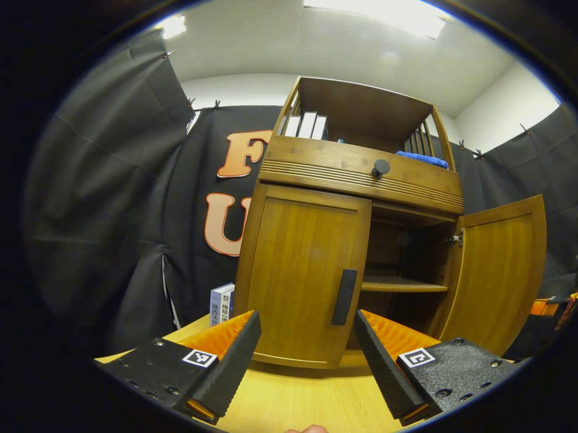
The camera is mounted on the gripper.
camera to the inner shelf near (x=401, y=287) distance pls
Give it in centimeters. Leave out the unit.
Answer:
38.5
The small box near (x=222, y=304) or the wooden shoe cabinet near (x=359, y=168): which one is farther away from the camera?
Answer:
small box
In terms of distance to the camera, which is greater: the black handle near (x=345, y=297) or the blue cloth near (x=422, y=159)?
Answer:
blue cloth
Give me the range from the camera to pixel (x=258, y=139). Give it in centimeters. Leave out the unit.
Answer:
93.7
How far back from the lens is pixel (x=244, y=186)? Give it in centimeters. Leave out the unit.
Answer:
89.9
